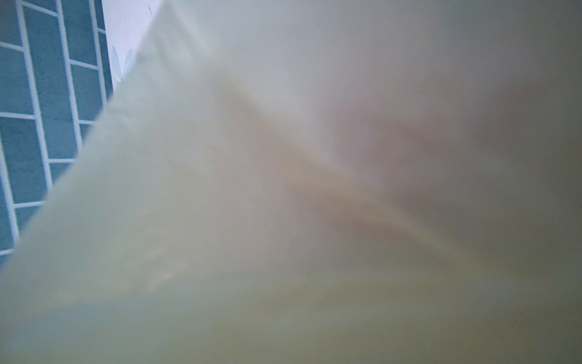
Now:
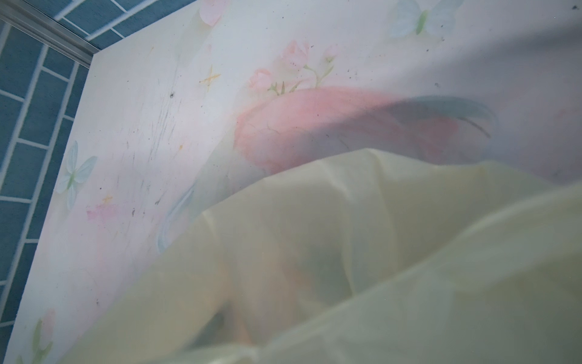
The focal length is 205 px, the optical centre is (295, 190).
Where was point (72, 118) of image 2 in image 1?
[104, 30]
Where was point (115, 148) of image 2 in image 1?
[142, 24]
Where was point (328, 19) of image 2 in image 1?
out of view
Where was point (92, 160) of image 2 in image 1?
[130, 54]
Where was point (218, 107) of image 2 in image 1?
out of view
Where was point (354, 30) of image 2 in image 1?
out of view
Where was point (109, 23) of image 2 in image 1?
out of view
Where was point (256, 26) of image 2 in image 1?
out of view
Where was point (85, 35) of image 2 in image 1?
out of view
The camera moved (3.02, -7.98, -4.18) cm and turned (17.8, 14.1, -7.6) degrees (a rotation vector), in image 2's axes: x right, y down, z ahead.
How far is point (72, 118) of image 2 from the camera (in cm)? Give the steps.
In image 1: (104, 30)
Lens distortion: small, but non-square pixels can throw off triangulation
Estimated depth ~ 40.3 cm
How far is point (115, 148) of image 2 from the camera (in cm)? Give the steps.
In image 1: (142, 24)
Lens distortion: small, but non-square pixels can throw off triangulation
Estimated depth ~ 28.4 cm
